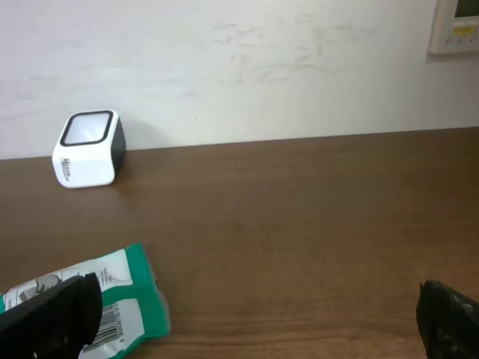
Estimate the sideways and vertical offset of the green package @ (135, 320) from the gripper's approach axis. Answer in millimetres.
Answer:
Left: 98 millimetres, down: 151 millimetres
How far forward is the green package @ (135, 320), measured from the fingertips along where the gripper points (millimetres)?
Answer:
About 125 millimetres
